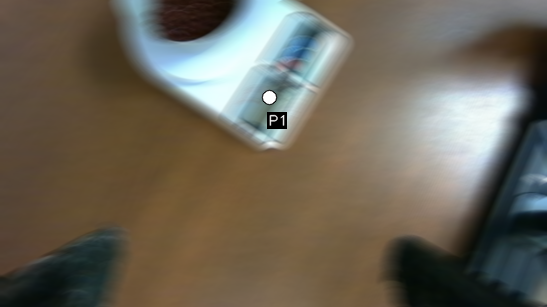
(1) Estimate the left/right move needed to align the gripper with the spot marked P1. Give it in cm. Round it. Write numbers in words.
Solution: right one centimetre
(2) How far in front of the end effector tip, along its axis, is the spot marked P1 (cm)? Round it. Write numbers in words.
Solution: twenty-three centimetres
